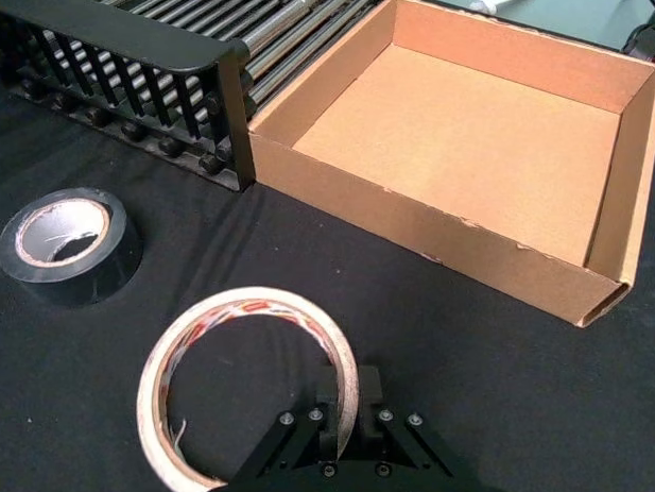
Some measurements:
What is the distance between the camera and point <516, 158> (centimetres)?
27.5 centimetres
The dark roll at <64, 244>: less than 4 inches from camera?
no
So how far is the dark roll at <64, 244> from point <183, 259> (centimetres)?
6.9 centimetres
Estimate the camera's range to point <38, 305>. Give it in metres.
0.208 metres
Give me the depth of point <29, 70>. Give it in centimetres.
29.9 centimetres
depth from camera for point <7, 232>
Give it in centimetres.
20.5 centimetres
